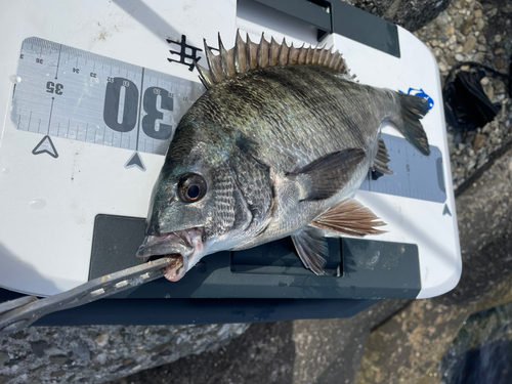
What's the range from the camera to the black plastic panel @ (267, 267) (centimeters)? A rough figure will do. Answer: 39 cm.
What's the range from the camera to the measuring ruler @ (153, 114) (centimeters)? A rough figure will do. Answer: 37 cm.
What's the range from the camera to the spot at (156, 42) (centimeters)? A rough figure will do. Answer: 38 cm.
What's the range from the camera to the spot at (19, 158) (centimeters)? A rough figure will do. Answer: 32 cm.
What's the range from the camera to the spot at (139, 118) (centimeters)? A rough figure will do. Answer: 36 cm.
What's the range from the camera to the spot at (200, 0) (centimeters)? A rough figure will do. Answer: 41 cm.
